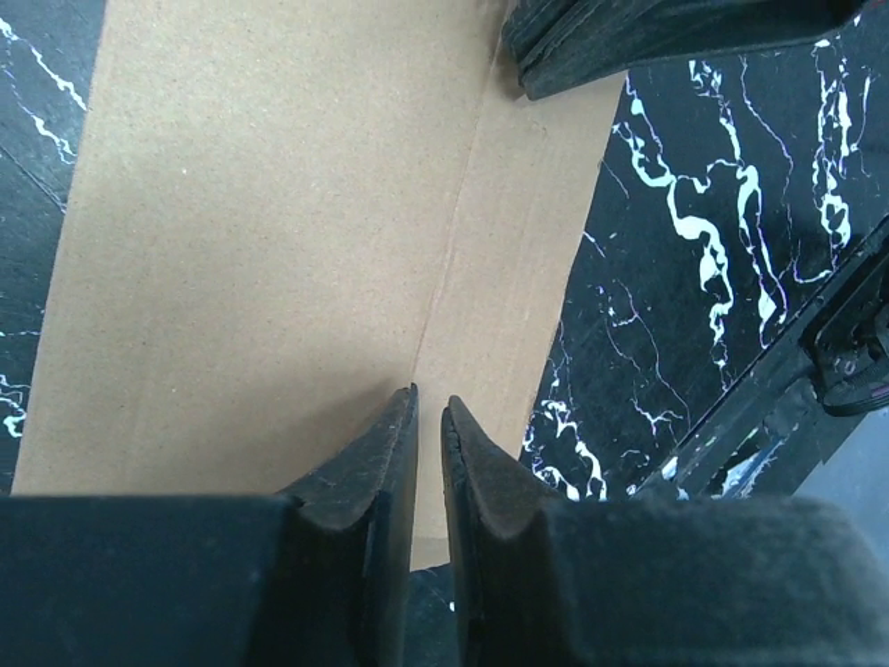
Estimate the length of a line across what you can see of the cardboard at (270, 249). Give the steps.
Real size ≈ 13.7 cm
Opposite edges: (68, 211), (559, 304)
Apparent size = √((559 − 68)² + (304 − 211)²) = 500 px
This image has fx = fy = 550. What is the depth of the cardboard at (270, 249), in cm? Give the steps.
Depth = focal length × real size / apparent size = 550 × 13.7 / 500 = 15.1 cm
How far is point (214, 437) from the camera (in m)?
0.139
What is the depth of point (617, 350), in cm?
27.1
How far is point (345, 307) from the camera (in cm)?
14.8
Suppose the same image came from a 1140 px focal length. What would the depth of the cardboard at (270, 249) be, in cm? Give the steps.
Depth = focal length × real size / apparent size = 1140 × 13.7 / 500 = 31.2 cm
